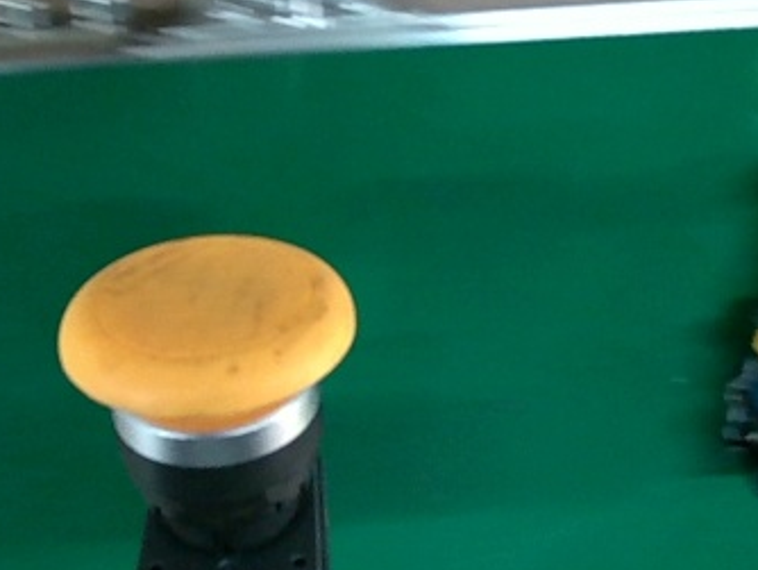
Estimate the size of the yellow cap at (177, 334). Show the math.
True span ≈ 3.9 cm
Opposite edges: (60, 334), (355, 334)
Span in pixels = 355 − 60 = 295 px
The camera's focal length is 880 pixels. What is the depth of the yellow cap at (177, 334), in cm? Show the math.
Distance from the camera = focal length × true span / span in pixels = 880 × 3.9 / 295 = 11.6 cm
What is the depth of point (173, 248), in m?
0.131
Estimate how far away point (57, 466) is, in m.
0.199
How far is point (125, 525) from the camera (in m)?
0.205
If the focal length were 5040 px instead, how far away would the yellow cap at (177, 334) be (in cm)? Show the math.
Distance from the camera = focal length × true span / span in pixels = 5040 × 3.9 / 295 = 66.6 cm
